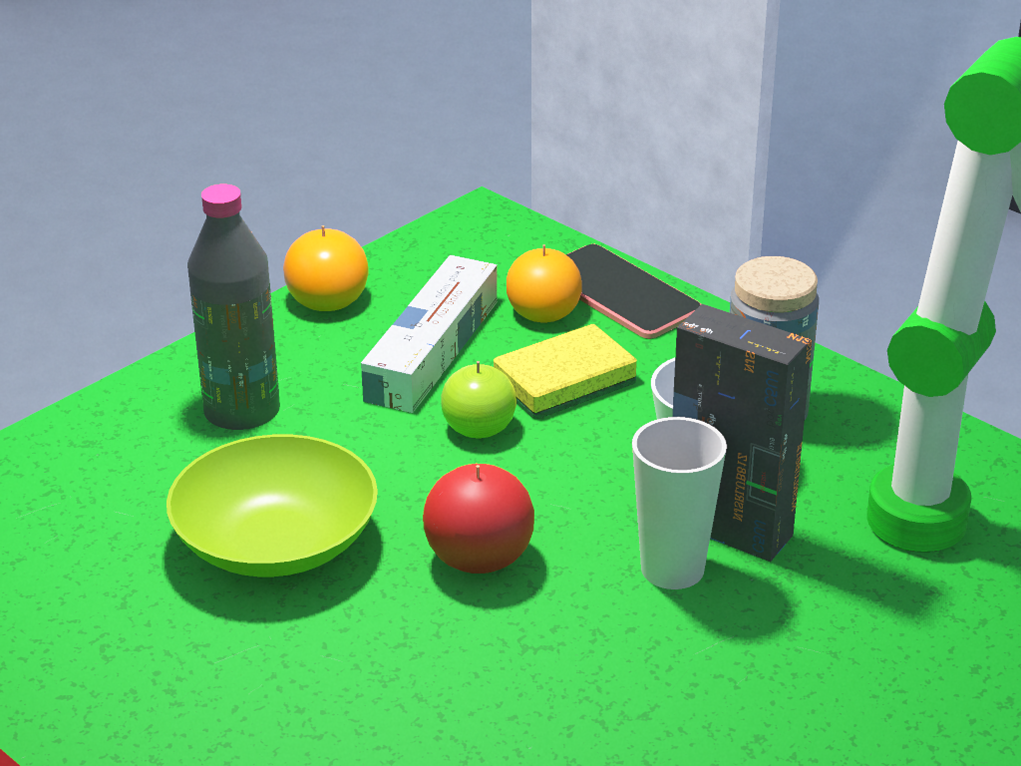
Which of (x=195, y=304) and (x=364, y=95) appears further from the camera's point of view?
(x=364, y=95)

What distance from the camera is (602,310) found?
5.856 feet

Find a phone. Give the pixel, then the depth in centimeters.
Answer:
(629, 293), 180.1 centimeters

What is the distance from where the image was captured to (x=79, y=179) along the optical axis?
3887 mm

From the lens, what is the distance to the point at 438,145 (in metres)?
3.994

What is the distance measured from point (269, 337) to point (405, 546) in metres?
0.219

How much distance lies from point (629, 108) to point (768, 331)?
1.724 metres

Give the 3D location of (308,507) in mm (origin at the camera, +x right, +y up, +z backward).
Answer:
(-156, -96, -1555)

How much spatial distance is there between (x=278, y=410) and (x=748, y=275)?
0.402 meters

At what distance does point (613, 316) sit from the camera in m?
1.776

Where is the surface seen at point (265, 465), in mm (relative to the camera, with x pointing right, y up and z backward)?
(-190, -64, -1569)

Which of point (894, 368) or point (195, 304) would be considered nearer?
point (894, 368)

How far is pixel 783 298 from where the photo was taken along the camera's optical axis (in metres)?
1.562

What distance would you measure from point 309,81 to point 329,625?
9.550 feet

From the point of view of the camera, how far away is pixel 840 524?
60.73 inches

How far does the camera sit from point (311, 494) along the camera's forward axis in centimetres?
156.1

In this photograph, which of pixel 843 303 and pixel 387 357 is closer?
pixel 387 357

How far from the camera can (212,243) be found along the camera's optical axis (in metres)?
1.563
